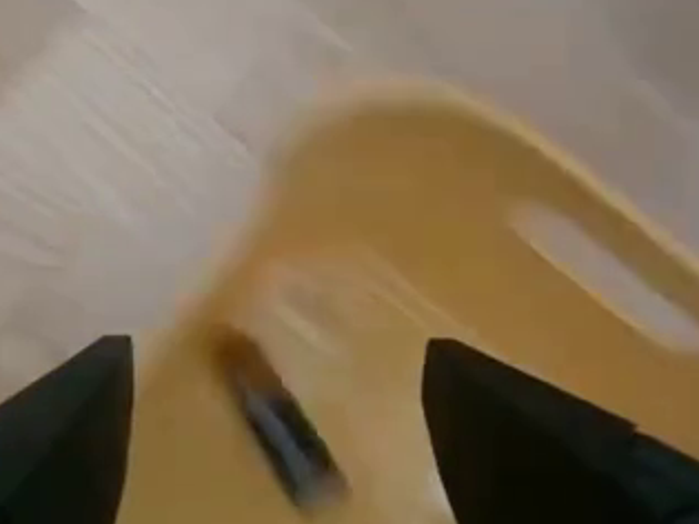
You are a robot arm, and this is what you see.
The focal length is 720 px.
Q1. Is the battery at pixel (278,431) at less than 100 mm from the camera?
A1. No

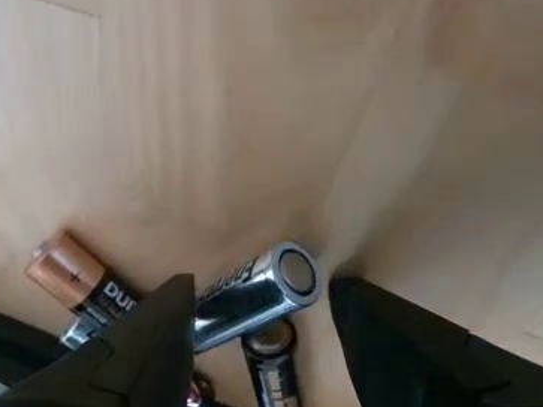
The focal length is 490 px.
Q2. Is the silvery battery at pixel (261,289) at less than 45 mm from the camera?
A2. No

